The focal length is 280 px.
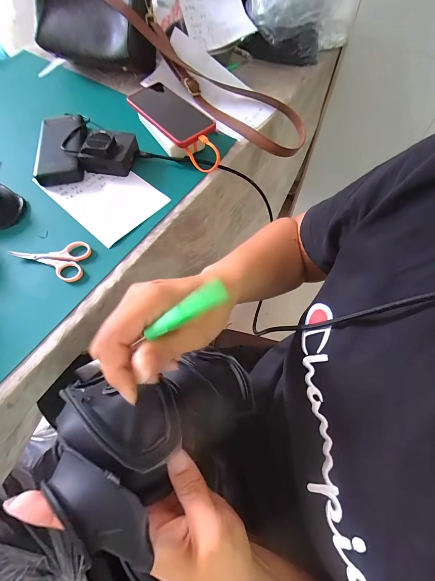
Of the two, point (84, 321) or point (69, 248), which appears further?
point (69, 248)

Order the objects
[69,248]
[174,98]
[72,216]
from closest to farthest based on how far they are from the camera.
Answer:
[69,248] < [72,216] < [174,98]

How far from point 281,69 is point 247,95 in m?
0.16

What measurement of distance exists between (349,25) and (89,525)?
0.94 meters

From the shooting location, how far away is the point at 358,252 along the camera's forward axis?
9.93 inches

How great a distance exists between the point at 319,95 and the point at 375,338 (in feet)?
2.48

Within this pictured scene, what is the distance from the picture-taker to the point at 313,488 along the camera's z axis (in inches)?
8.66

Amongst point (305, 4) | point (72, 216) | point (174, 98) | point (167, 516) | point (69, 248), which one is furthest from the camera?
point (305, 4)

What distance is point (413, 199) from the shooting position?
0.21 metres

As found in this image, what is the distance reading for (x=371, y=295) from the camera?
9.07 inches

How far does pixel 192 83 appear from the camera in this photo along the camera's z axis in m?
0.56

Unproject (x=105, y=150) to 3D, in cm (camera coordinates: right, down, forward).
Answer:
(-17.7, -22.1, 44.9)

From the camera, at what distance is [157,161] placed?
0.49 metres

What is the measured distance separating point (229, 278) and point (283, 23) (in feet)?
2.06

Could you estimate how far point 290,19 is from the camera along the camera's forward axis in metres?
0.57

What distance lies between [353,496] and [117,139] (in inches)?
21.93

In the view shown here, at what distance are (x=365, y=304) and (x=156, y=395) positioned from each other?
18.5 centimetres

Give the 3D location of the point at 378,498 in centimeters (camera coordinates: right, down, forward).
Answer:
(10.5, 13.5, 18.4)

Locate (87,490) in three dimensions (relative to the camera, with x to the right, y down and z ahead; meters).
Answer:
(-0.079, 0.121, 0.173)

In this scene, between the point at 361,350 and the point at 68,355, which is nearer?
the point at 361,350

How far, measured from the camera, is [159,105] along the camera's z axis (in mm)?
524

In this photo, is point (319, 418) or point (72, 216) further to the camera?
point (72, 216)

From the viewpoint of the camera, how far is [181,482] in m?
0.20
